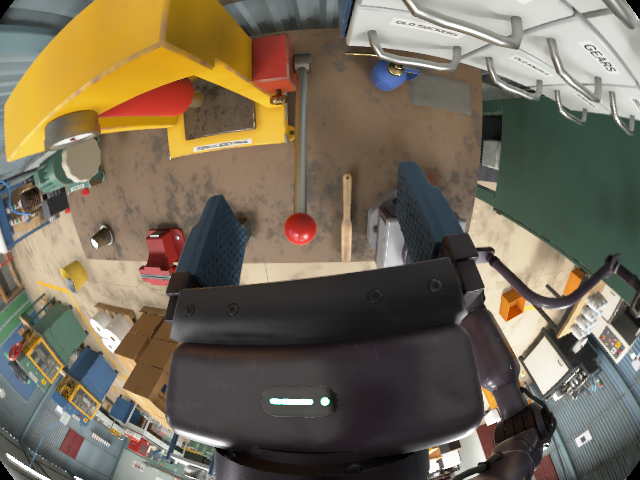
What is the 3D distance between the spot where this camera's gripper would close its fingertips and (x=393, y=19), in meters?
0.23

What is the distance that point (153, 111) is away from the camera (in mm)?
247

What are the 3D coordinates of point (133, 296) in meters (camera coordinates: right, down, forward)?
(-2.062, 0.625, 1.964)

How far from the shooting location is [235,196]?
0.65 meters

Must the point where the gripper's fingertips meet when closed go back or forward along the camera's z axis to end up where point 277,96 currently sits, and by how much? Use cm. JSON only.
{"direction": "forward", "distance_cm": 16.5}

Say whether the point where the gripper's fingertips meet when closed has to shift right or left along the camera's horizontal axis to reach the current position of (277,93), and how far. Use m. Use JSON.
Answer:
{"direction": "left", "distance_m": 0.060}

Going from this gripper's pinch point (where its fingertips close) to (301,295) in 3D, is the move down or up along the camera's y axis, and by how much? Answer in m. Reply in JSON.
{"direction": "down", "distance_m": 0.037}

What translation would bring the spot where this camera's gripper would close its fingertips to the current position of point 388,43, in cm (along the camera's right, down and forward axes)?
(9.8, -24.9, 10.3)

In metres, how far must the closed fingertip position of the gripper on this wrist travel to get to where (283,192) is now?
0.54

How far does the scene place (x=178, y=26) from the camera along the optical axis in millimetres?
85

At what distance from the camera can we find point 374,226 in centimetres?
63.2

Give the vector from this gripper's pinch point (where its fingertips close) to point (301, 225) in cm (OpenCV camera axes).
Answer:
(-1.3, 0.8, 9.0)

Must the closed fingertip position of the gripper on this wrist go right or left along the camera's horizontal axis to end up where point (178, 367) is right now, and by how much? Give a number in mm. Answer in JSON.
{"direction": "left", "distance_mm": 40}

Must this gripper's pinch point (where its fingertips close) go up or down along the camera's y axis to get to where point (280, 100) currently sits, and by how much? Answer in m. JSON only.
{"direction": "up", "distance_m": 0.183}

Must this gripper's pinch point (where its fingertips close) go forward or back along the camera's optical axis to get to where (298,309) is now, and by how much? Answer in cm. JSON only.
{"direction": "back", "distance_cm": 6.6}

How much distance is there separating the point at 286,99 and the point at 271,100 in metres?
0.02

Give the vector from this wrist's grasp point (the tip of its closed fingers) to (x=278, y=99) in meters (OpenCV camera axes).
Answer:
(-0.057, -0.184, 0.167)

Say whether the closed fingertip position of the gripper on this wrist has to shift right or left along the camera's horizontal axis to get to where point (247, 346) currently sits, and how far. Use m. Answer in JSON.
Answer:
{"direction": "left", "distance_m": 0.017}

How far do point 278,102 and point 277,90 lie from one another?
0.02 meters
